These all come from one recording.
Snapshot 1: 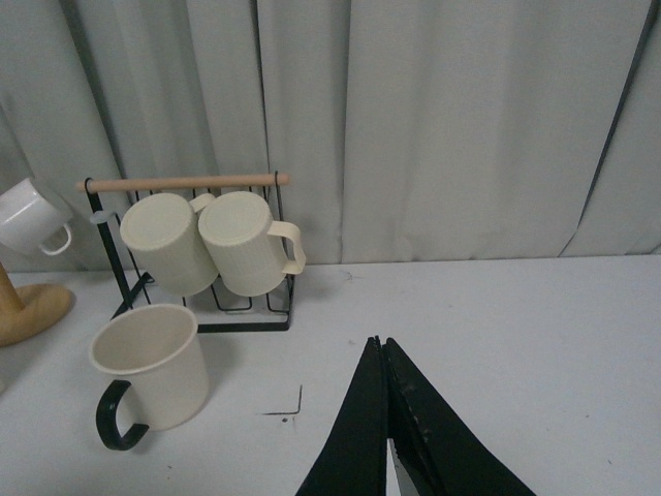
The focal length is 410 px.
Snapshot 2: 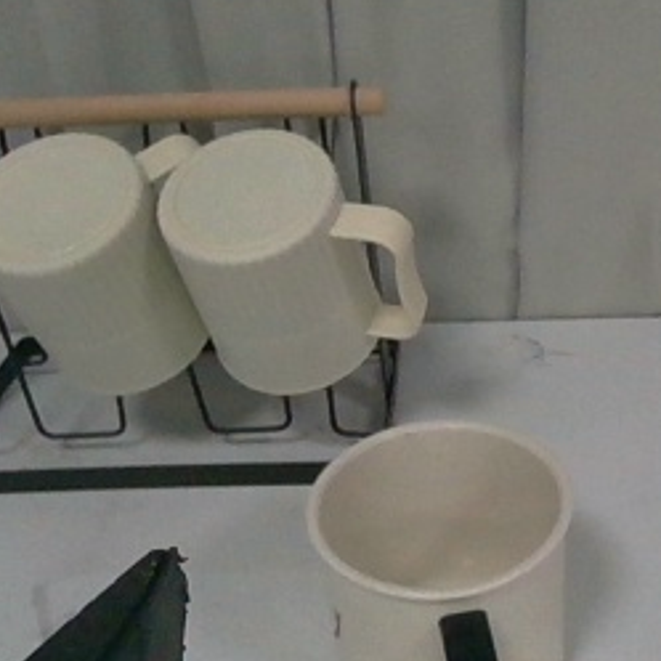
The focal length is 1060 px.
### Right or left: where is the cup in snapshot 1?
Left.

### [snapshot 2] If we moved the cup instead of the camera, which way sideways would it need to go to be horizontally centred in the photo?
Left.

